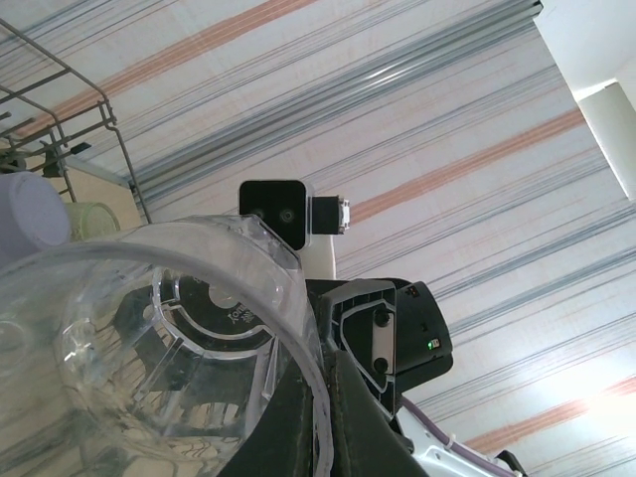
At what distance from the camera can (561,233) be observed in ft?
2.574

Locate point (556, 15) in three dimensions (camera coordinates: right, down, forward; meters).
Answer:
(0.518, -0.470, 0.817)

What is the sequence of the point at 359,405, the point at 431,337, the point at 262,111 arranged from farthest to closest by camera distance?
the point at 262,111 → the point at 431,337 → the point at 359,405

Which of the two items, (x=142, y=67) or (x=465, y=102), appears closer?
(x=142, y=67)

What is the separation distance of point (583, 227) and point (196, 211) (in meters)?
0.817

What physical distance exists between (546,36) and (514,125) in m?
0.239

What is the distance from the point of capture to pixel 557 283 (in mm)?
777

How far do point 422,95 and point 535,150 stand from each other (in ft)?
0.853

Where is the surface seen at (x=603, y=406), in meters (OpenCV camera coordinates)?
(0.567, 0.335, 0.751)

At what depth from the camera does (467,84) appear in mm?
823

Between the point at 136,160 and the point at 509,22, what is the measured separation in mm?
828

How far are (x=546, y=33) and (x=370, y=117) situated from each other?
430 mm

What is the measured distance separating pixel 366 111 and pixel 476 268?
405 millimetres

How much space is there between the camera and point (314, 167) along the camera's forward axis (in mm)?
843

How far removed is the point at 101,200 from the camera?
689mm

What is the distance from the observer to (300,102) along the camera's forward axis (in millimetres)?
825

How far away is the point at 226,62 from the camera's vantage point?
619mm

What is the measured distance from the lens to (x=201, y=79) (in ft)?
2.093

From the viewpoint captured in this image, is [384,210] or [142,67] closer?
[142,67]

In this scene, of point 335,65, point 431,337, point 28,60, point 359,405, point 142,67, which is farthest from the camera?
point 335,65

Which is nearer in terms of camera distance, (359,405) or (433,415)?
(359,405)

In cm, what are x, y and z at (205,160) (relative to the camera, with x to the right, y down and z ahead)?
(-24.0, -16.6, 85.3)

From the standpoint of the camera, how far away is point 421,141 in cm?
82.4
